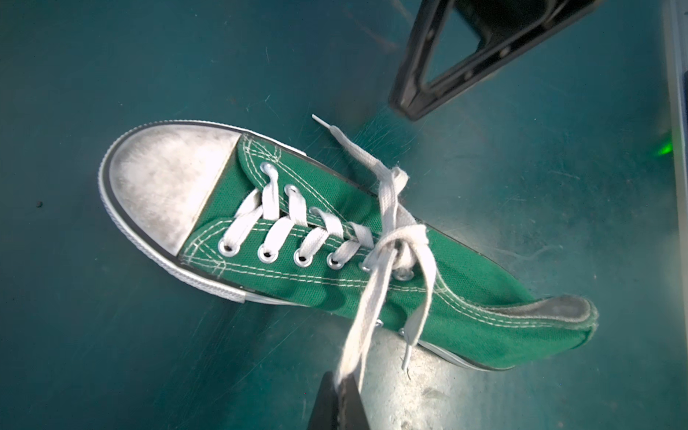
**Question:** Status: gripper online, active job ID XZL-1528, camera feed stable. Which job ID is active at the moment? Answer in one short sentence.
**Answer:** The active job ID is XZL-1528.

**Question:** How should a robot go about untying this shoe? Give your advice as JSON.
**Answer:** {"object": "shoe", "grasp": "pinch one loose lace end", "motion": "pull slowly away from the knot", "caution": "stop if the whole shoe starts to slide"}

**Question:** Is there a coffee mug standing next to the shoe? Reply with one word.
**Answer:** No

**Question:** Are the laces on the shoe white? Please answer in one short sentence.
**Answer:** Yes, the shoe has white laces.

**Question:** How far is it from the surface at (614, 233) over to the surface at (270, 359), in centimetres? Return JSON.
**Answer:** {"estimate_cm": 31.8}

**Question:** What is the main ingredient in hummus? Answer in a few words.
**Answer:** Chickpeas

